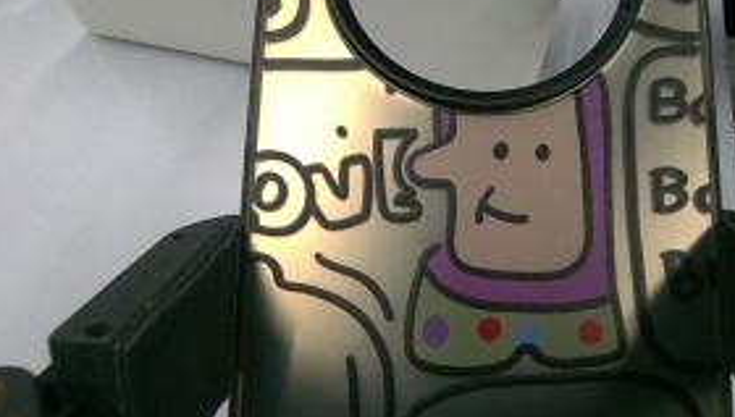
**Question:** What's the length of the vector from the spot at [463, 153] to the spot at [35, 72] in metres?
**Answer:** 0.314 m

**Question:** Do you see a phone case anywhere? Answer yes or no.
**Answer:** yes

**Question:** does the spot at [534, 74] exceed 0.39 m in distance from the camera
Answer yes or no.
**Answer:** no

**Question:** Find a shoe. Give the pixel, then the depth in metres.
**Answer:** can't see any shoe

